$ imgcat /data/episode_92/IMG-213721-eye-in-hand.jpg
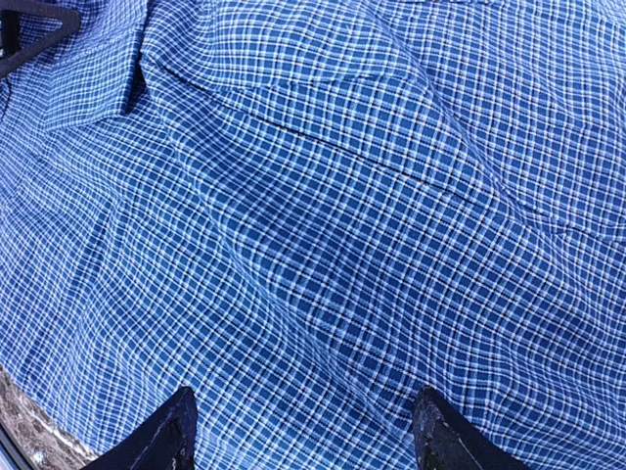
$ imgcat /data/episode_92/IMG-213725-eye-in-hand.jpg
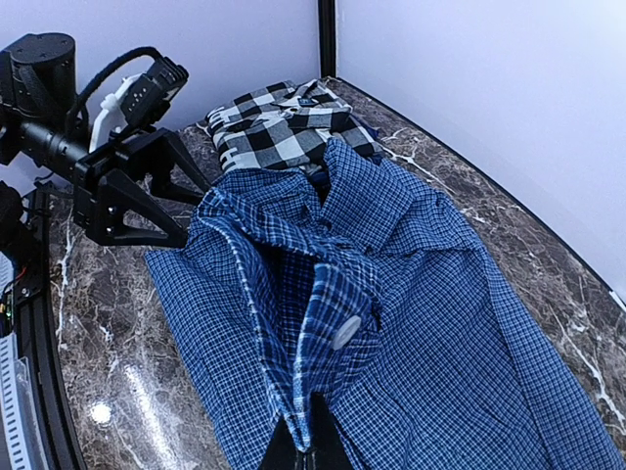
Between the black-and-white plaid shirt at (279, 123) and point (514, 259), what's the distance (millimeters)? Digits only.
415

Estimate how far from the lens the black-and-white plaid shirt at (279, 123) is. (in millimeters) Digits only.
522

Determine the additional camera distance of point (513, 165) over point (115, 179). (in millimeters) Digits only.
265

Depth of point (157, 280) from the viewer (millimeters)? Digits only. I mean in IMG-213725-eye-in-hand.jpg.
382

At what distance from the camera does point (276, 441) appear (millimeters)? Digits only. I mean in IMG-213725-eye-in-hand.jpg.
67

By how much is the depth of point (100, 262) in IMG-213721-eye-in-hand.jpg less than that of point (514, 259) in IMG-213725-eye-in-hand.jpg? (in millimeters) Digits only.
239

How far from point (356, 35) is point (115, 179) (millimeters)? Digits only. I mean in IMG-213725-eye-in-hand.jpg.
654

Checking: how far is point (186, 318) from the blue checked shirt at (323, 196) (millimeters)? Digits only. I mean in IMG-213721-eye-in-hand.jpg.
82

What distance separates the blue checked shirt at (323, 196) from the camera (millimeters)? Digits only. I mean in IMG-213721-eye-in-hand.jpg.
136

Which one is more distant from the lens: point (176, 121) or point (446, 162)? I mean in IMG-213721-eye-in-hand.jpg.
point (176, 121)

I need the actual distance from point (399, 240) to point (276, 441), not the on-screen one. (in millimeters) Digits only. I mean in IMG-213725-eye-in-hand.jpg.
385

